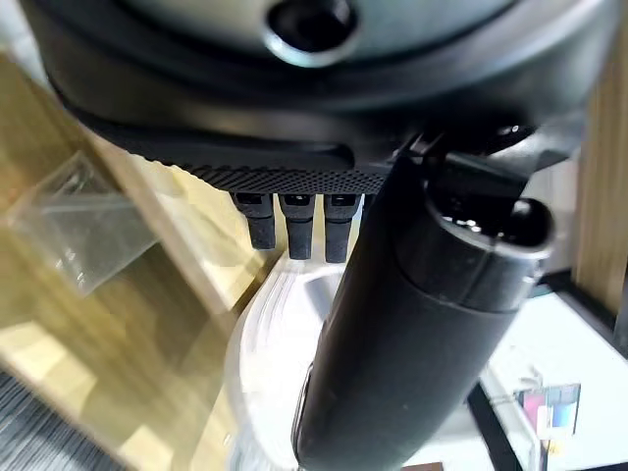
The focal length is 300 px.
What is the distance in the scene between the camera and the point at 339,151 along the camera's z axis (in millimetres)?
60

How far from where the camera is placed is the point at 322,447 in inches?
3.07

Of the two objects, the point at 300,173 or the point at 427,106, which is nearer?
the point at 427,106

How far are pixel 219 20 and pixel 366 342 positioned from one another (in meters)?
0.062

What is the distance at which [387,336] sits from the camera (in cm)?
6.0

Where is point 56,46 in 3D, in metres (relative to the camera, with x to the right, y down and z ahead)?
(-0.044, -0.033, 0.047)

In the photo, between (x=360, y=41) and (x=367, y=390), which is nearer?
(x=360, y=41)

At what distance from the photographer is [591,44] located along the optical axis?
0.151 feet

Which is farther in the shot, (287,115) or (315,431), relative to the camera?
(315,431)

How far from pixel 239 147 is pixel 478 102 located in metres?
0.045

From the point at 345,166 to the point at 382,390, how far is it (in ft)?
0.164

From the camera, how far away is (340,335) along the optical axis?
0.219 feet

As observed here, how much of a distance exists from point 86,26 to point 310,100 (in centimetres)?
3.5

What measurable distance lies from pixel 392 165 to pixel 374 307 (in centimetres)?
3.0

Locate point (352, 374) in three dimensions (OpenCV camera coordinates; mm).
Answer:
(6, 29, 68)

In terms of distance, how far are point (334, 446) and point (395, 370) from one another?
0.030 meters

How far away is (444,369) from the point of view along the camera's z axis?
0.061 metres

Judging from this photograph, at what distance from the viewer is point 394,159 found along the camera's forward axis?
0.061m

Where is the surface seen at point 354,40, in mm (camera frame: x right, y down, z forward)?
(4, -32, 45)

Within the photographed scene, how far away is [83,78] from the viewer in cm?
5.2

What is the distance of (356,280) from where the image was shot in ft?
0.197
